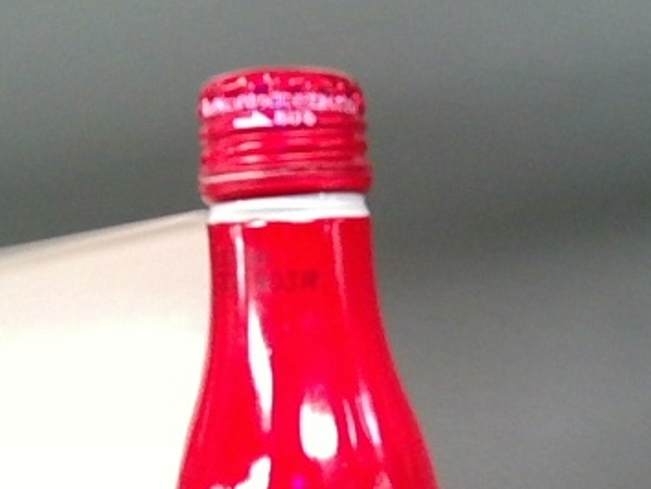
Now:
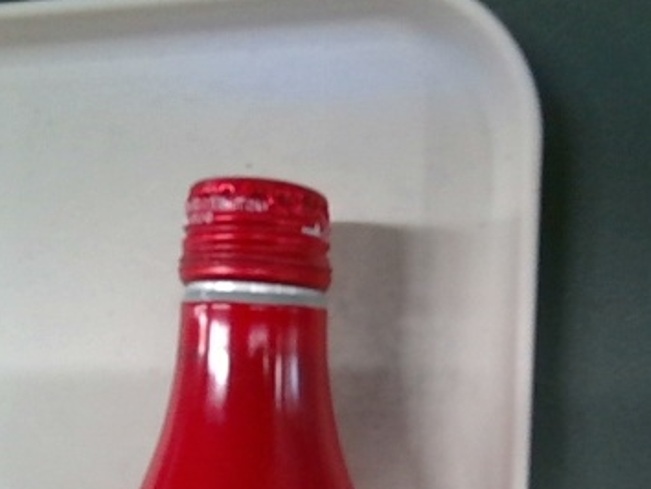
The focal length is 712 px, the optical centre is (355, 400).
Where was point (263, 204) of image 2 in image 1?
moved
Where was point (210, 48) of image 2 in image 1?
[123, 239]
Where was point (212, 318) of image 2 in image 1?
moved
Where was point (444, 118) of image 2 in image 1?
hidden
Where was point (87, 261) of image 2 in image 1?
[84, 339]
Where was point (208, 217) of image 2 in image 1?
moved
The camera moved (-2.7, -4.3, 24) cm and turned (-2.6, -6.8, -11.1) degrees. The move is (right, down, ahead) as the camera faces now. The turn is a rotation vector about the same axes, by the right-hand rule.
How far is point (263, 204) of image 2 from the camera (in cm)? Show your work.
Match in image 1: it moved, so can't triangulate
Depth ≈ 12.6 cm
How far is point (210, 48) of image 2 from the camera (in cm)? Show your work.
Match in image 1: (123, 239)
Lens distortion: small
Corrected for the turn = (123, 239) rotated by (2.6, 6.8, 11.1) degrees = (248, 177)
Shift in y = 177 - 48 = 129 px
Pixels from centre = 177 - 400 = -223 px
Depth = (focal length · move down - pixels from centre · move ahead) / shift = (712 · (-4.3) - (-223) · 24) / 129 = (-3061.6 - (-5352)) / 129 = 2290.4 / 129 = 17.8 cm
